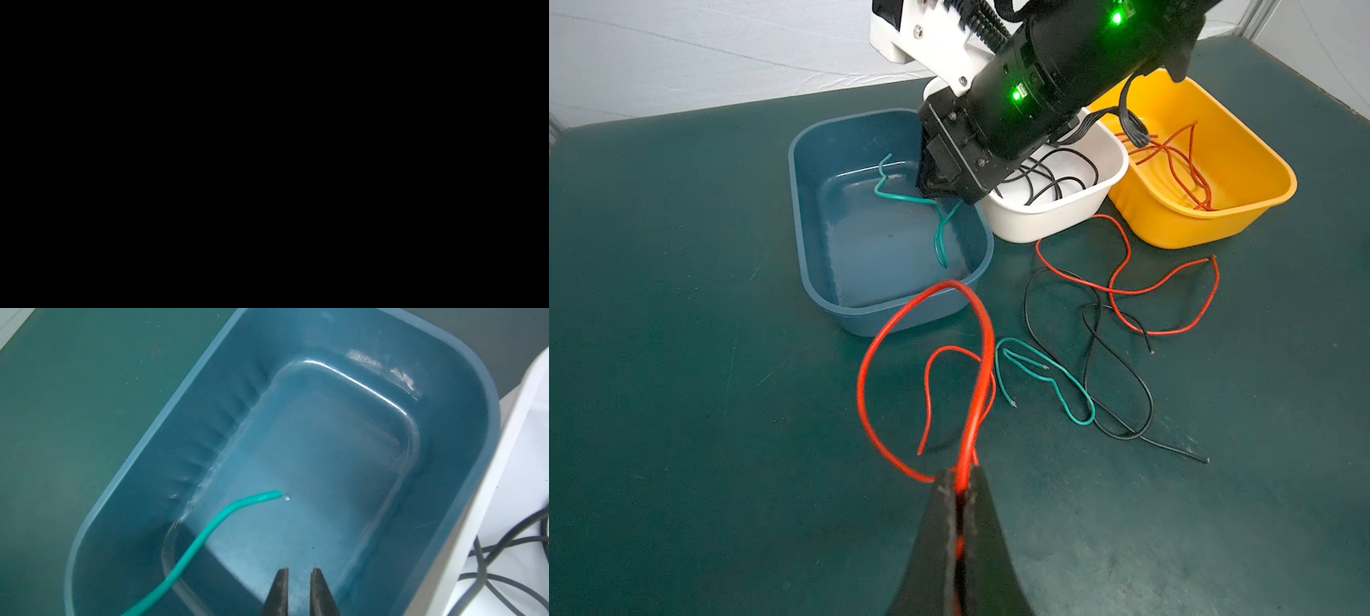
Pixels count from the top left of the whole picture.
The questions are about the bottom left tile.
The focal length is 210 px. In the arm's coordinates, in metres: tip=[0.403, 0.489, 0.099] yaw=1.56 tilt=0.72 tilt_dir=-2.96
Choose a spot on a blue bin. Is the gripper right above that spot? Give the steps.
Blue bin: pixel (470, 375)
Going straight down, the gripper lands at: (309, 554)
Gap right in the image: about 0.091 m
Gap up in the image: about 0.092 m
Image right, in the arm's axes = (cos(yaw), sin(yaw)) = (cos(1.56), sin(1.56)) = (0.011, 1.000)
Image up, in the arm's axes = (-sin(yaw), cos(yaw)) = (-1.000, 0.011)
Move = gap right * image right + gap up * image up = 0.091 * (0.011, 1.000) + 0.092 * (-1.000, 0.011) = (-0.091, 0.092) m
New position = tip + move = (0.403, 0.489) + (-0.091, 0.092) = (0.312, 0.581) m
Distance to move = sqrt((-0.091)^2 + 0.092^2) = 0.129 m
Lined up (within 0.02 m)? 0.129 >= 0.02, so no
